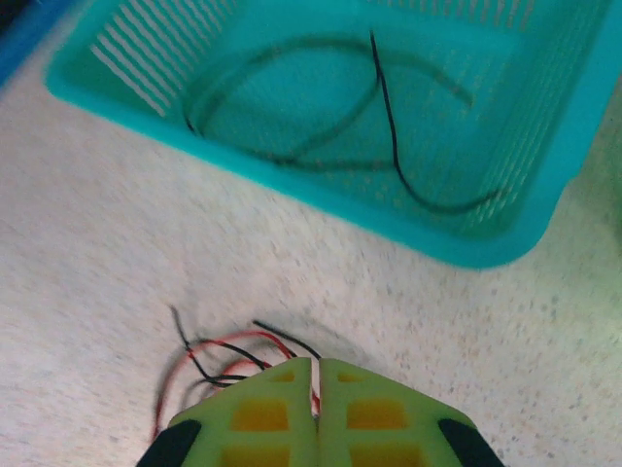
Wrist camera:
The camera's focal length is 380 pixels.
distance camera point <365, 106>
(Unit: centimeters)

33.0 cm.

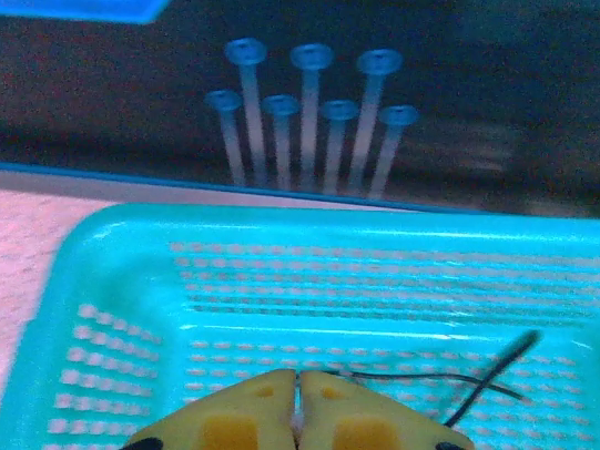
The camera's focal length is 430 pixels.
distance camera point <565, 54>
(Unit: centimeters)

21.9 cm.

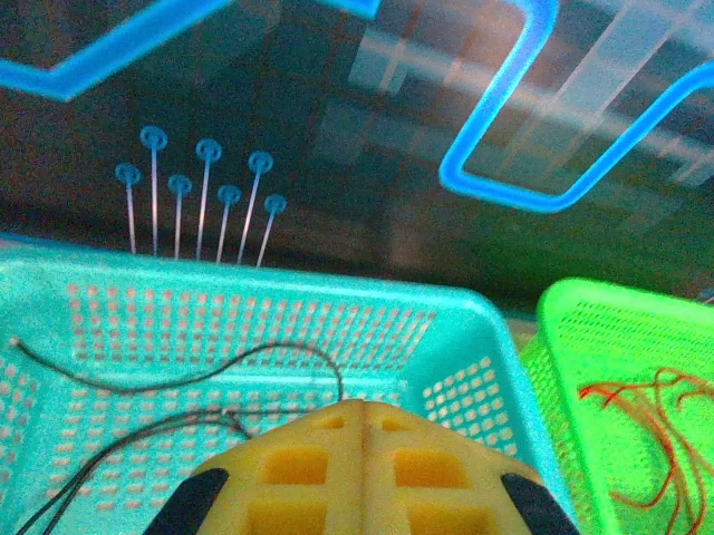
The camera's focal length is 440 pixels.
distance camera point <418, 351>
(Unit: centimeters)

36.4 cm.

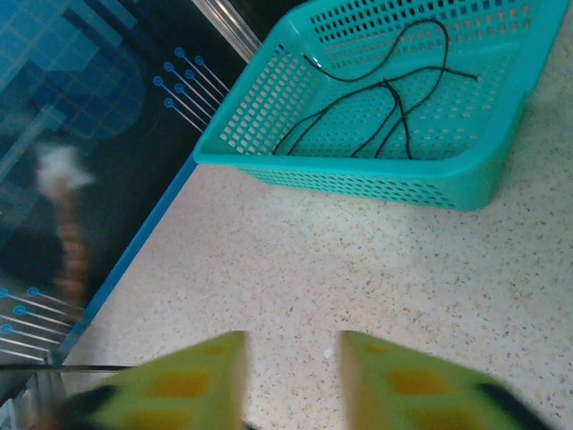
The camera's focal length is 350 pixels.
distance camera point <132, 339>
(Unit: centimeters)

50.3 cm.

